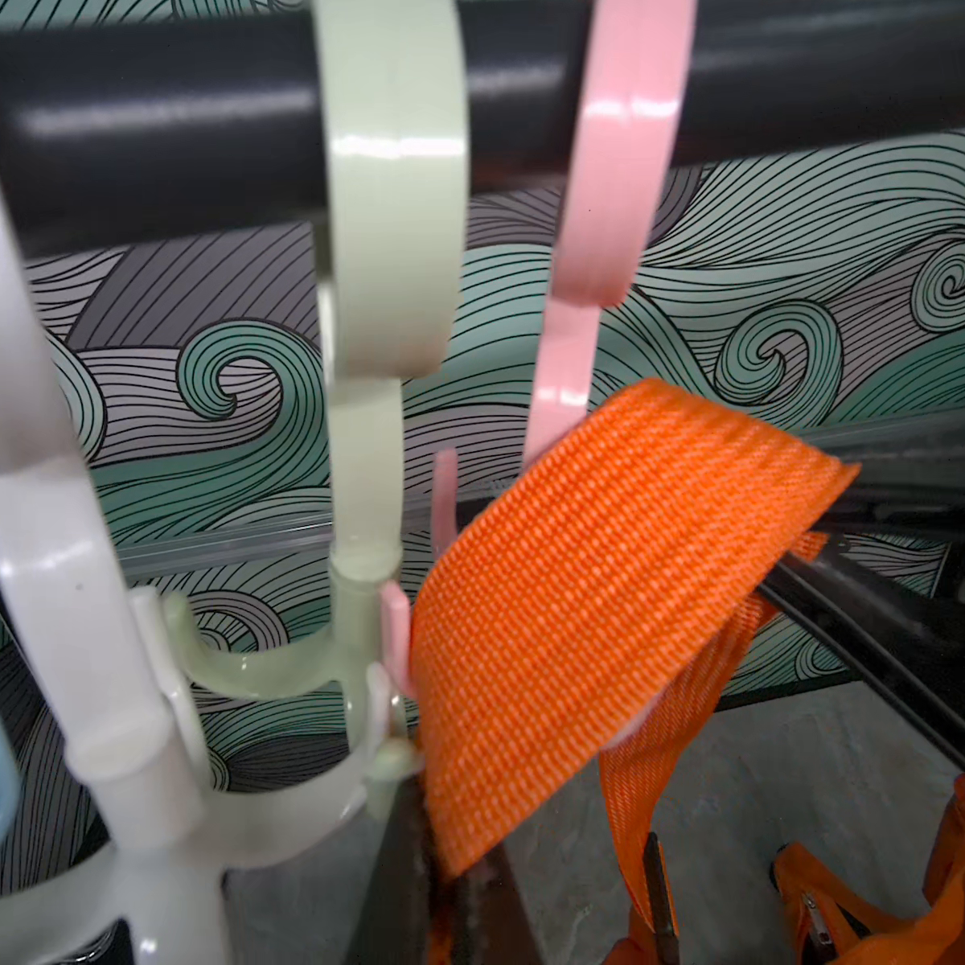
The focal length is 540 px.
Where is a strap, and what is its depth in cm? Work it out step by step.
Pixel: (657, 520)
Endpoints: (492, 846), (701, 398)
Span in pixels = √((701 - 492)² + (846 - 398)²) = 494 px
Real span ≈ 7.0 cm
Depth = focal length × real span / span in pixels = 540 × 7.0 / 494 = 7.7 cm
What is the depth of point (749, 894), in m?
0.601
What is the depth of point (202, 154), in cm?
5.7
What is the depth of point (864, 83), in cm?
6.9
